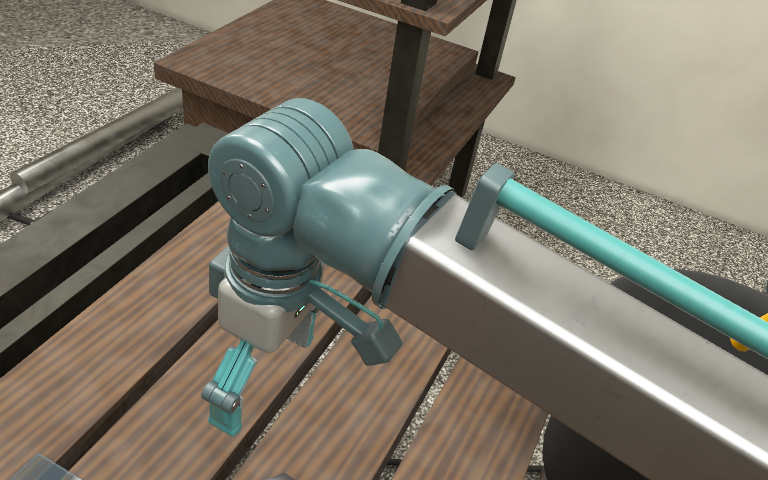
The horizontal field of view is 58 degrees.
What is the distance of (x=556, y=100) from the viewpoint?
2.79m

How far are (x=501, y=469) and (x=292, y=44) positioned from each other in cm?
160.5

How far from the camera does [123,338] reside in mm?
864

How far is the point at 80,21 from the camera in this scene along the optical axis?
3302 millimetres

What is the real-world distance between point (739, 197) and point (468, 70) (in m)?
1.26

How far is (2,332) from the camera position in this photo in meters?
0.83

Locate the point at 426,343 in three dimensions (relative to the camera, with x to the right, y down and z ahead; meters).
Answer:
(0.057, 0.138, 0.925)

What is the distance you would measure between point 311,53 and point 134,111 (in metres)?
0.85

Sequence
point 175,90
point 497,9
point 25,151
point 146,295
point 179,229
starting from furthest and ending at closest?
point 175,90 > point 25,151 > point 497,9 > point 179,229 > point 146,295

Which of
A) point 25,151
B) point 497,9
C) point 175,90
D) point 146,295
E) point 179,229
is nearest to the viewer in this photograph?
point 146,295

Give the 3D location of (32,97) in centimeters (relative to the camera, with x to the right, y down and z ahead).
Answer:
(-140.3, -56.9, 276.0)

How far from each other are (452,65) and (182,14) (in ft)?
6.10

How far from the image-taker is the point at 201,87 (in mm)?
1866

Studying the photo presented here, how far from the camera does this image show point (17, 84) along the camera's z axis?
2.82 meters

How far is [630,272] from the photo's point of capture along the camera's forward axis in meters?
0.34

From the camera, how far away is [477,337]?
38.2 centimetres

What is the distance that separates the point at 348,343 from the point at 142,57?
262.9 cm

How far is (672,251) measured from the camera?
255.8cm

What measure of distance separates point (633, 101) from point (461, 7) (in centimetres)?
140.9

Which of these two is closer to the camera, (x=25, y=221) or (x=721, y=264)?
(x=25, y=221)

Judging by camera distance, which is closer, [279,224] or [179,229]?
[279,224]

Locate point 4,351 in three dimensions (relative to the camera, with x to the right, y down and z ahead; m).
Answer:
(-0.448, 0.132, 0.817)

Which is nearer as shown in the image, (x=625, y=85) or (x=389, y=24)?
(x=389, y=24)
